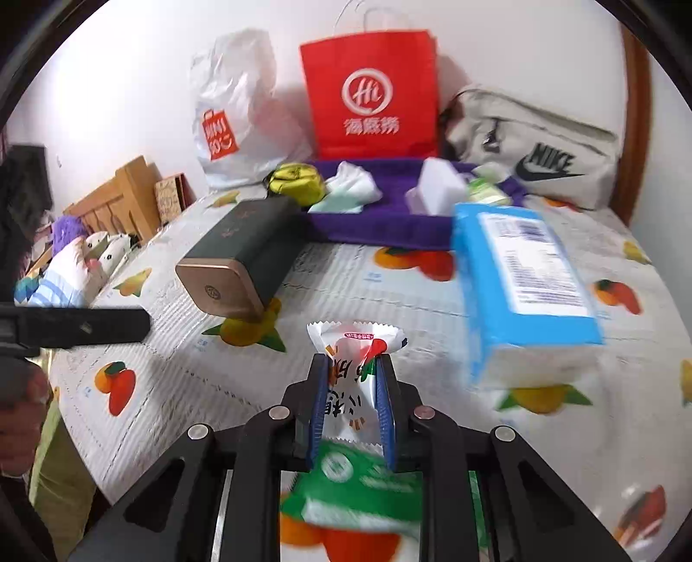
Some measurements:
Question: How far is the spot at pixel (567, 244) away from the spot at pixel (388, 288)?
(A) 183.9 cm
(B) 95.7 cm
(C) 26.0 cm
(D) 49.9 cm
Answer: C

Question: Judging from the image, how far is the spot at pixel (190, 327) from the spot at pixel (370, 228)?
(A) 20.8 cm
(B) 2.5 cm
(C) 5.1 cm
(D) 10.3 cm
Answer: A

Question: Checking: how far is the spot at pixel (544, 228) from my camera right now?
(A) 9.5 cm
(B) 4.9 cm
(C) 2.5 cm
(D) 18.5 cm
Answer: D

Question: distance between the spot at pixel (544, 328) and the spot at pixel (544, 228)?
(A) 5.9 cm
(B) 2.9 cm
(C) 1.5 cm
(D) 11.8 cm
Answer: D

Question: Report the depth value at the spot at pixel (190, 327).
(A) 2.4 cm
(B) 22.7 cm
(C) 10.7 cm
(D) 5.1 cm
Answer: B

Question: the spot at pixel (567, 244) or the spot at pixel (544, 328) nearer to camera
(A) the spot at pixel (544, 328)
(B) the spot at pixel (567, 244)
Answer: A

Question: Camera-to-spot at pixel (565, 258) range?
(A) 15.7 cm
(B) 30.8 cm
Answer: A

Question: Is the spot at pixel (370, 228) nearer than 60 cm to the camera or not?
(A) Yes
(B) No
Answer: A

